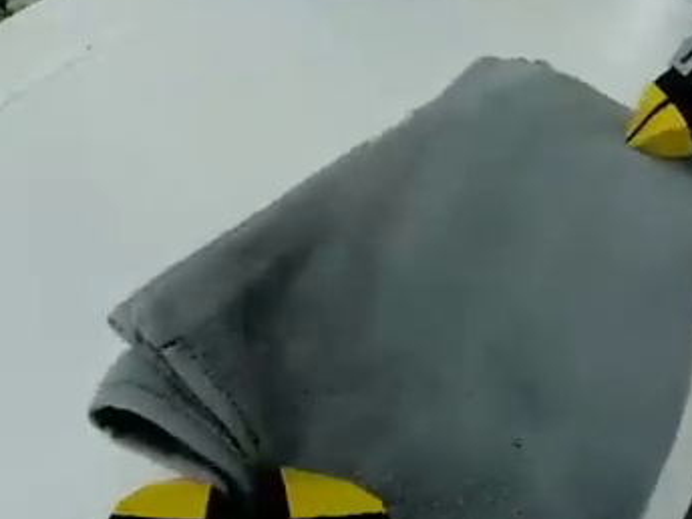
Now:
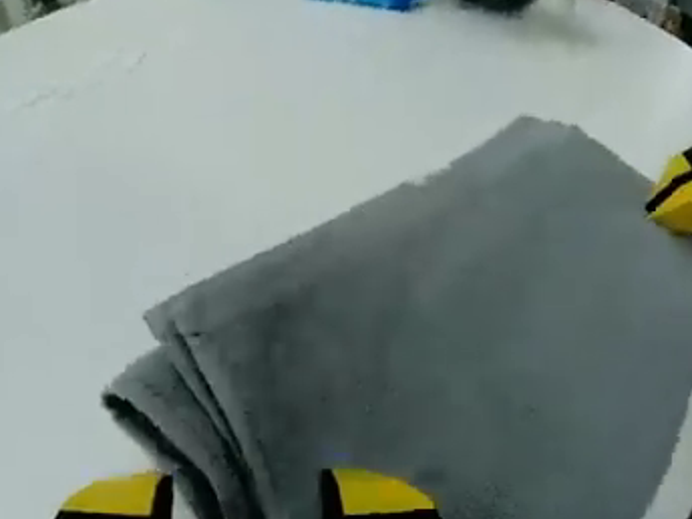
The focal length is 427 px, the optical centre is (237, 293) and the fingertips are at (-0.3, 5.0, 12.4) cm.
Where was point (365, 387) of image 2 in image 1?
[348, 369]
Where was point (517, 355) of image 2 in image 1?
[511, 311]
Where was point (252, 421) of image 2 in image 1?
[243, 418]
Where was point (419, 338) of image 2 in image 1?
[399, 309]
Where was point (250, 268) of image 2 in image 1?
[212, 252]
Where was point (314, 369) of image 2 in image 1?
[292, 357]
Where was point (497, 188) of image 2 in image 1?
[464, 134]
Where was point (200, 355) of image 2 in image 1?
[173, 356]
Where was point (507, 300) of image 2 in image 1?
[490, 254]
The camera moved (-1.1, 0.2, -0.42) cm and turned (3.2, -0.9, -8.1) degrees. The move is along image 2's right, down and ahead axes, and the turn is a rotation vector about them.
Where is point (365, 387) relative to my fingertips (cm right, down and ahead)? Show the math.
Match in image 1: (348, 369)
Lens distortion: too large to triangulate
Depth ~ 14.1 cm
Right of the camera ~ 4.4 cm
Down from the camera ~ 3.3 cm
From the fingertips = (right, down, depth) - fingertips = (4.4, 3.3, 14.1) - (-0.3, 5.0, 12.4) = (4.7, -1.7, 1.7) cm
Between the fingers? no
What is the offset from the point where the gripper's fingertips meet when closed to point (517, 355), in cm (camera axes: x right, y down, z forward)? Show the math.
Match in image 1: (511, 311)
Lens distortion: too large to triangulate
Depth ~ 14.1 cm
Right of the camera ~ 11.1 cm
Down from the camera ~ 2.4 cm
From the fingertips = (right, down, depth) - fingertips = (11.1, 2.4, 14.1) - (-0.3, 5.0, 12.4) = (11.4, -2.6, 1.7) cm
Between the fingers? no
